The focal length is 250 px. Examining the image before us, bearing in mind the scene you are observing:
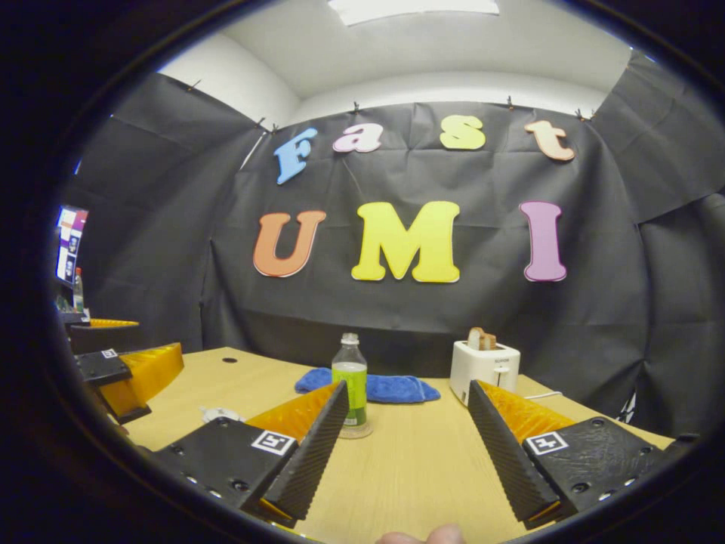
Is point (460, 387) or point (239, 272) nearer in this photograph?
point (460, 387)

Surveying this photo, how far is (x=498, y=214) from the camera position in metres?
0.702

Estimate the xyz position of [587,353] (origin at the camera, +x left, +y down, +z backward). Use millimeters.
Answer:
(-718, 312, -480)

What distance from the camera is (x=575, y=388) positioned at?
18.55 inches

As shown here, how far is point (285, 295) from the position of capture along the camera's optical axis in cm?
87.4

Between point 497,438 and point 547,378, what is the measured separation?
77.1 centimetres

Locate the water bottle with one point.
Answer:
(351, 385)

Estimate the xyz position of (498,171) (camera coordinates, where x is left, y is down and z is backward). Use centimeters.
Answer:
(-50.6, -45.7, -75.6)

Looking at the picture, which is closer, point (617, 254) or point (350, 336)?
point (350, 336)

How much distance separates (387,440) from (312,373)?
343 millimetres

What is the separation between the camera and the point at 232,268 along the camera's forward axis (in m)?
1.000

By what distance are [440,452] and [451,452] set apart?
1.8 cm

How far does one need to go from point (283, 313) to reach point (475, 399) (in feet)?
2.735

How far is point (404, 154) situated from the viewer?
36.18 inches

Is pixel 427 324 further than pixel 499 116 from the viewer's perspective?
No

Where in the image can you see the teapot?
[220,414]

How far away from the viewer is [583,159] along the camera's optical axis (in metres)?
0.585

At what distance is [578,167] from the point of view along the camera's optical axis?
1.962 ft

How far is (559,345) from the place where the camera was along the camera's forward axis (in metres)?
0.539
